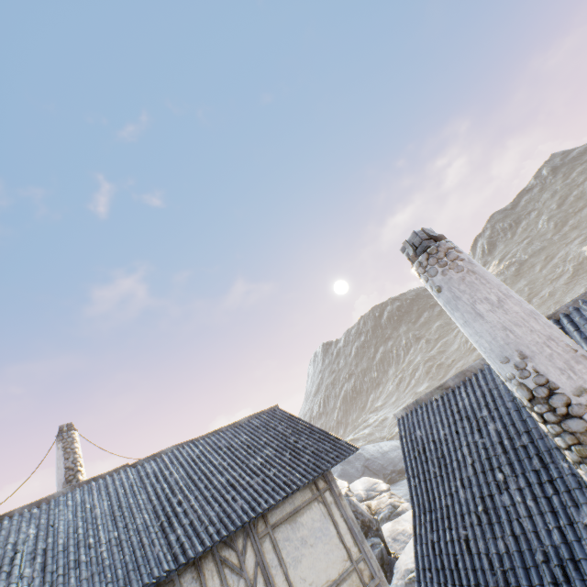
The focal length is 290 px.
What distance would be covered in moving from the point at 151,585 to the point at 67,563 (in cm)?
212

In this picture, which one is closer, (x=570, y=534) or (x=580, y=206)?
(x=570, y=534)

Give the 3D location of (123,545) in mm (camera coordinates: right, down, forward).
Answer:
(-3759, 5562, 6484)

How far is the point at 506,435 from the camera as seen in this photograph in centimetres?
572

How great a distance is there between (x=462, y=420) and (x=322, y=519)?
481 cm

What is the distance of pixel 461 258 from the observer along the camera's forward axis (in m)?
4.32

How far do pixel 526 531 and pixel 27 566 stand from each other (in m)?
9.73

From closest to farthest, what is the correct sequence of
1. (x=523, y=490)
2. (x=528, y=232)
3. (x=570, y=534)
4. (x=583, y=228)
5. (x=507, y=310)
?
(x=507, y=310) → (x=570, y=534) → (x=523, y=490) → (x=583, y=228) → (x=528, y=232)

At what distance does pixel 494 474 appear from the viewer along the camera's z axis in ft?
18.6

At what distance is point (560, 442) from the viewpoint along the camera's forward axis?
344 cm

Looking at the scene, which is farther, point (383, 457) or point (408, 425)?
point (383, 457)

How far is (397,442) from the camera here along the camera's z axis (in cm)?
3712

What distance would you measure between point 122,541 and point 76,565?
2.76ft

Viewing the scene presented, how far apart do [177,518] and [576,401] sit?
841 centimetres

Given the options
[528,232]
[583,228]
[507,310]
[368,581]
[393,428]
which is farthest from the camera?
[528,232]

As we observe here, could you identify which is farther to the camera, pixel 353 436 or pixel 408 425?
pixel 353 436

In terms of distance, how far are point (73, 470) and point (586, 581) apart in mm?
14662

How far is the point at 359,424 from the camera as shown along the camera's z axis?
222 feet

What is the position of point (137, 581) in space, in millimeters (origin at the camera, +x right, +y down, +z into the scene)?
(-3041, 5591, 5707)

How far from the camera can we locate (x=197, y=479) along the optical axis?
28.3ft

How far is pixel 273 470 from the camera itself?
867cm

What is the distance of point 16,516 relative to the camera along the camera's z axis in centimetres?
768

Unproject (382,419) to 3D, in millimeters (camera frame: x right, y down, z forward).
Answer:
(17881, 25217, 58688)
